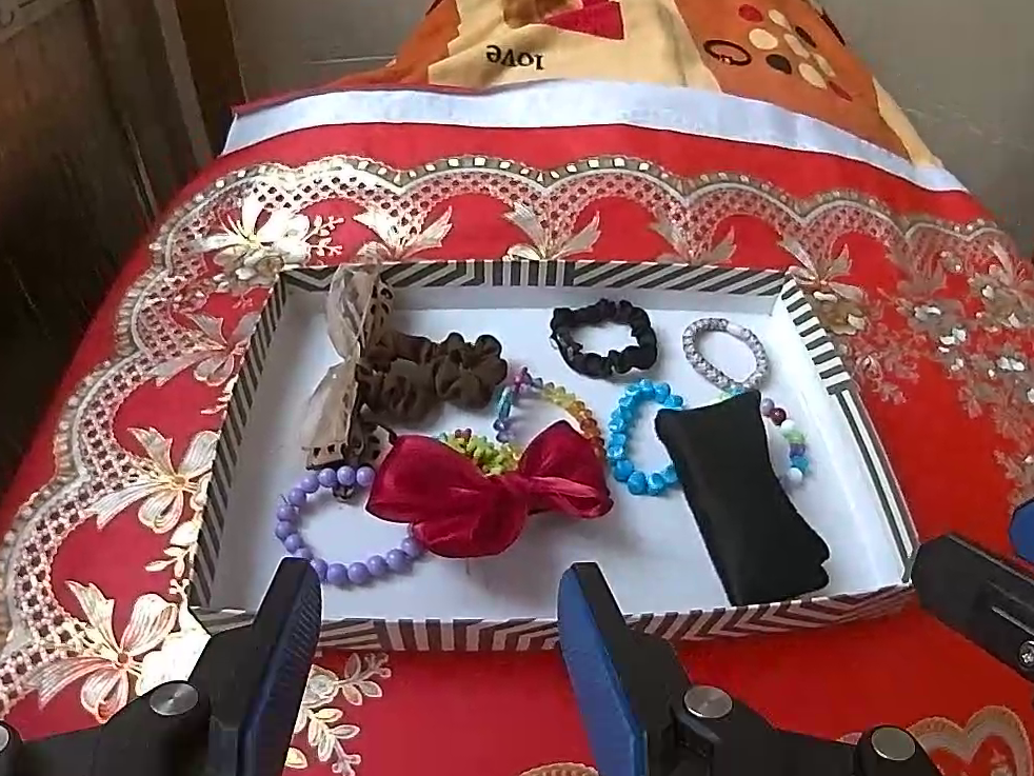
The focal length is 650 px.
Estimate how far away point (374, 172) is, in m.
0.47
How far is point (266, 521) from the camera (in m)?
0.31
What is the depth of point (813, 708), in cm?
23.2
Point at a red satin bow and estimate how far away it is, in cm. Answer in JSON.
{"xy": [464, 514], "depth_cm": 26.4}
